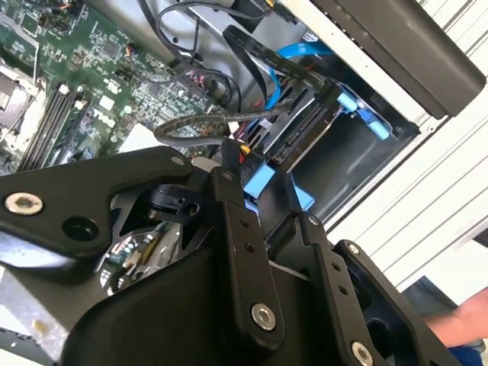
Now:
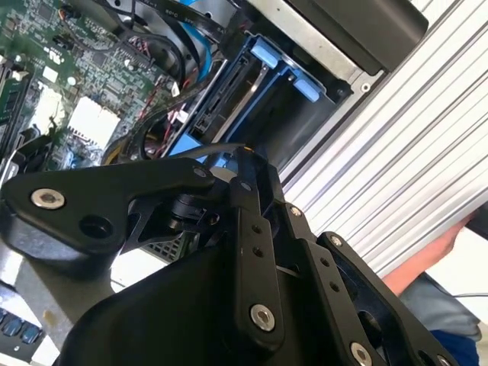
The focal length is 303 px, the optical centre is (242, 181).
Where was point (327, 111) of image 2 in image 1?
[389, 145]
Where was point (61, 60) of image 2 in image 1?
[118, 90]
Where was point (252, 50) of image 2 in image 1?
[336, 96]
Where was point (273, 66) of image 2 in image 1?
[352, 110]
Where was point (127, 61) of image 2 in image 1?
[181, 92]
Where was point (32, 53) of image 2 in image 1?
[92, 84]
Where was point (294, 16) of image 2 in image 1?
[379, 71]
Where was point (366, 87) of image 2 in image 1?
[432, 128]
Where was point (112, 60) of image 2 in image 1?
[167, 91]
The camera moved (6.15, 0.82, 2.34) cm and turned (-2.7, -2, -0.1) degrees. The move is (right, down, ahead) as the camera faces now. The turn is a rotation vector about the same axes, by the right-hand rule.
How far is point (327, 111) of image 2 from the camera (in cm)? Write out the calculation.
In image 1: (389, 145)
Lens distortion: small
Without the rotation = (389, 145) rotated by (2.7, 2, 0.1) degrees = (403, 130)
Shift in x = 403 - 327 = 76 px
Pixels from centre = 403 - 242 = 161 px
Depth = (focal length * move right - pixels from centre * move ahead) / shift = (303 * 6.15 - 161 * 2.34) / 76 = (1863.45 - 376.74) / 76 = 1486.71 / 76 = 19.6 cm
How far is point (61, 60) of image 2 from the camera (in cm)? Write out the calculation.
In image 1: (118, 90)
Lens distortion: small
Without the rotation = (118, 90) rotated by (2.7, 2, 0.1) degrees = (129, 75)
Shift in x = 129 - 61 = 68 px
Pixels from centre = 129 - 242 = -113 px
Depth = (focal length * move right - pixels from centre * move ahead) / shift = (303 * 6.15 - (-113) * 2.34) / 68 = (1863.45 - (-264.42)) / 68 = 2127.87 / 68 = 31.3 cm
